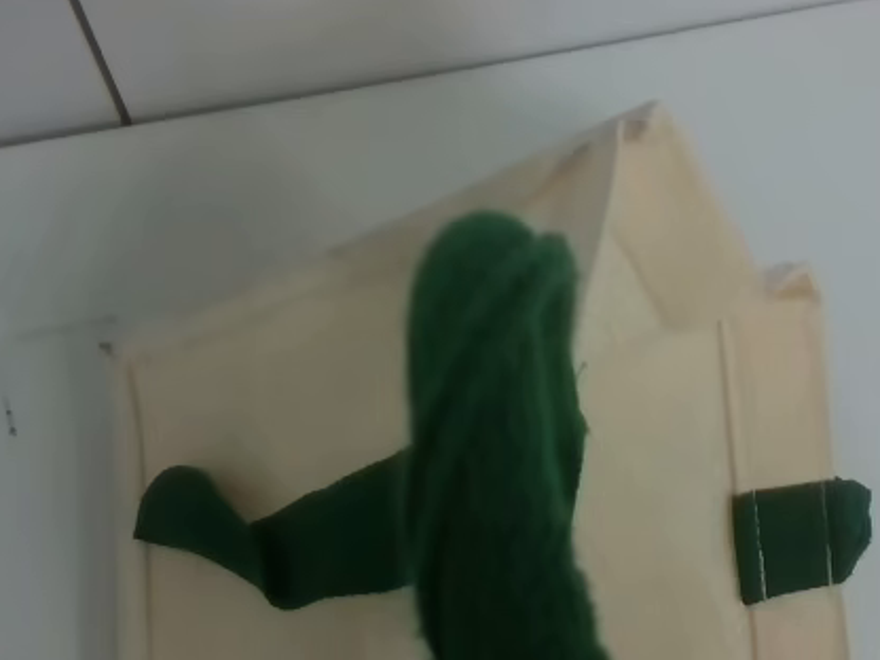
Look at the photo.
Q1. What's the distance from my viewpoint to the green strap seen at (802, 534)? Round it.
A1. 0.46 m

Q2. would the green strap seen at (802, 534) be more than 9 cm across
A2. Nope

